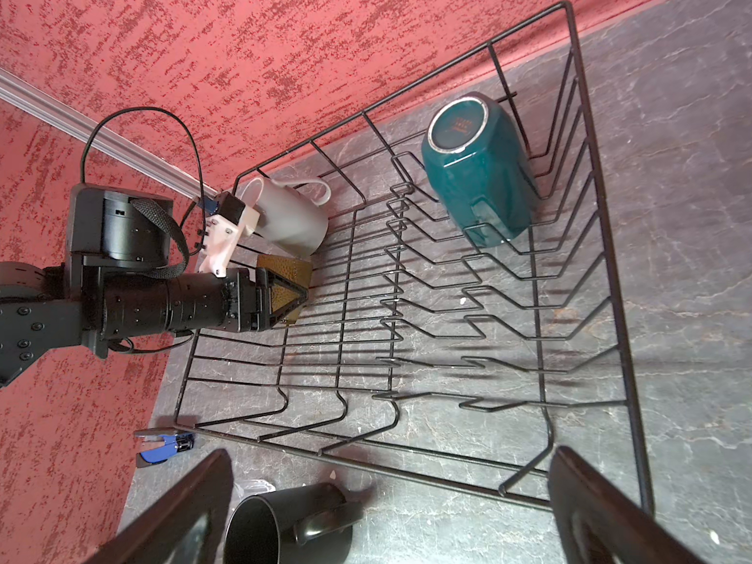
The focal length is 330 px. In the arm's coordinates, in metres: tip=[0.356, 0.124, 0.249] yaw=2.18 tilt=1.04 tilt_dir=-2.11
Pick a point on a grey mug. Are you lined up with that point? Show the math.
Grey mug: pixel (288, 216)
Where the gripper would land if lowered vertically: (546, 453)
Offset right in the picture: about -0.243 m
Offset up in the picture: about 0.265 m
Picture right, in the arm's axes = (cos(yaw), sin(yaw)) = (cos(2.18), sin(2.18)) = (-0.572, 0.820)
Picture up, in the arm's axes = (-sin(yaw), cos(yaw)) = (-0.820, -0.572)
Move = offset right * picture right + offset up * picture up = -0.243 * (-0.572, 0.820) + 0.265 * (-0.820, -0.572) = (-0.078, -0.351) m
New position = tip + move = (0.356, 0.124) + (-0.078, -0.351) = (0.278, -0.227) m
Distance to move = sqrt((-0.078)^2 + (-0.351)^2) = 0.360 m
Lined up (within 0.02 m)? 0.360 >= 0.02, so no
